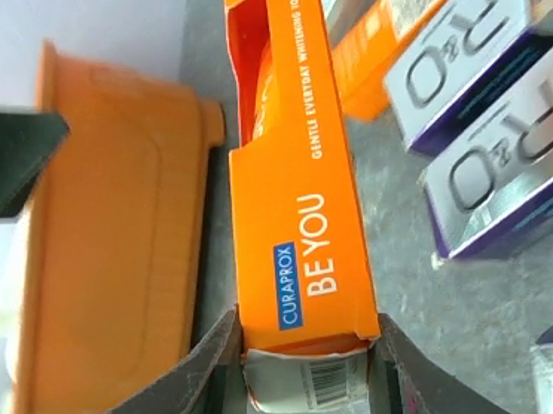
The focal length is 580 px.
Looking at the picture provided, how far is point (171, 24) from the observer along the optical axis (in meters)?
0.82

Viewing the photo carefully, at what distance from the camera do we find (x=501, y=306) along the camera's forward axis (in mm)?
273

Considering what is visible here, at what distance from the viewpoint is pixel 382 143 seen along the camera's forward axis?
369mm

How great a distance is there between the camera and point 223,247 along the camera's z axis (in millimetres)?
570

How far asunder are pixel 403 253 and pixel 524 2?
0.15 metres

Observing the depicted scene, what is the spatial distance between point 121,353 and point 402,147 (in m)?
0.34

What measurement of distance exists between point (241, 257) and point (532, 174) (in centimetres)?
13.3

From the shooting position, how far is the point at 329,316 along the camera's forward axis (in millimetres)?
129

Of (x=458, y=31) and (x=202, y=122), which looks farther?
(x=202, y=122)

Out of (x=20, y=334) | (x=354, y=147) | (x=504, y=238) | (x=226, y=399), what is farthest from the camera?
(x=20, y=334)

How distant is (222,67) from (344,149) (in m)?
0.49

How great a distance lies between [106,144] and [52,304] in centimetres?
14.8

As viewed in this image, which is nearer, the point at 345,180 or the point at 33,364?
the point at 345,180

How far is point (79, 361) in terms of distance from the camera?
0.53 m

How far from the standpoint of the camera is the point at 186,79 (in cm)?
72.0

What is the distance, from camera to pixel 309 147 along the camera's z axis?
0.517 ft

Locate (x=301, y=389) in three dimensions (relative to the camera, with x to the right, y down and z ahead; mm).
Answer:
(6, 44, 137)

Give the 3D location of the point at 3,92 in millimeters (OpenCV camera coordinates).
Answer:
(-328, -137, 732)

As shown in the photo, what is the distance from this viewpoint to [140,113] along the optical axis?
0.55m

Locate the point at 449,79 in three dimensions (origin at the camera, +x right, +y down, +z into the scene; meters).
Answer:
(0.080, -0.059, 0.267)

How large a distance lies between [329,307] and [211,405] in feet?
0.14

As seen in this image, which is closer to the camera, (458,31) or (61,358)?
(458,31)

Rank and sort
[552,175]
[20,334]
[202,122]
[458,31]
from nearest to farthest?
[552,175] → [458,31] → [20,334] → [202,122]
